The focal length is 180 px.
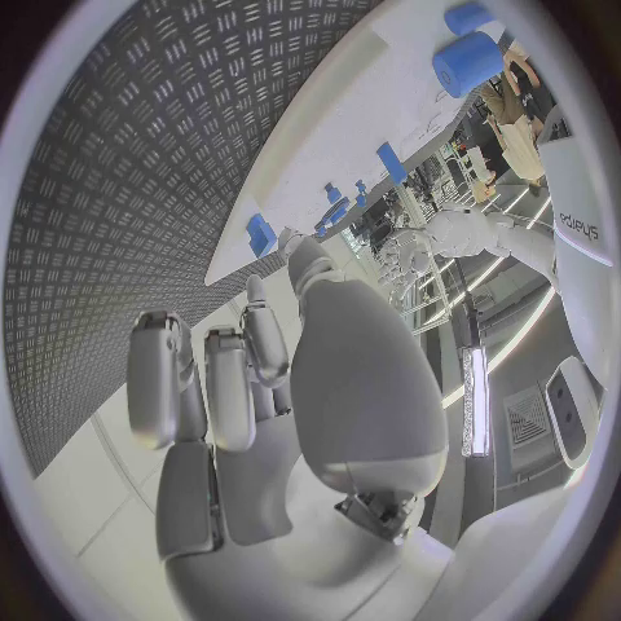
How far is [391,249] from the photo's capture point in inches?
15.62

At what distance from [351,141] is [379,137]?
45 mm

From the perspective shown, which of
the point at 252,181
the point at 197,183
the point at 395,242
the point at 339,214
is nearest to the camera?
the point at 197,183

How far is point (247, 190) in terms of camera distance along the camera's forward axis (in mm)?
103

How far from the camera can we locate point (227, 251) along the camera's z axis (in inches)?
6.21

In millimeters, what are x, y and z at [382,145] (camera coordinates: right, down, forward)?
(81, -139, 140)

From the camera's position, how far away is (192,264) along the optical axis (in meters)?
0.135

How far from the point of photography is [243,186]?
0.340ft

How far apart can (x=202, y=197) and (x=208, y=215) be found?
1.8 centimetres

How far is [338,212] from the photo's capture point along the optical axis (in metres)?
0.284

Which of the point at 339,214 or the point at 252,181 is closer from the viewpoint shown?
the point at 252,181

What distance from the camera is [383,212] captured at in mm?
1555

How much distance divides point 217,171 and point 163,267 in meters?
0.072

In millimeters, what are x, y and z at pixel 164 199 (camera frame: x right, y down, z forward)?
(-71, -46, 65)

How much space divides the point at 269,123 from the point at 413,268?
1.354ft

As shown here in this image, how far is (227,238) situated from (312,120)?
3.97 inches

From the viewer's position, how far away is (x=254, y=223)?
0.138 metres

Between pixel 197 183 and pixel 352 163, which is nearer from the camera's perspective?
pixel 197 183

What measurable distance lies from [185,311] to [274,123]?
0.209 meters

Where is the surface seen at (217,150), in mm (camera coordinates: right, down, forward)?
(-44, -65, 67)

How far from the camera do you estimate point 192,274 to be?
148 millimetres

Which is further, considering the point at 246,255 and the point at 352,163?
the point at 246,255

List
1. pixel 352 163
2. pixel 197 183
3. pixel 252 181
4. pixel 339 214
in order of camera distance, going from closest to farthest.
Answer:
pixel 197 183 → pixel 252 181 → pixel 352 163 → pixel 339 214
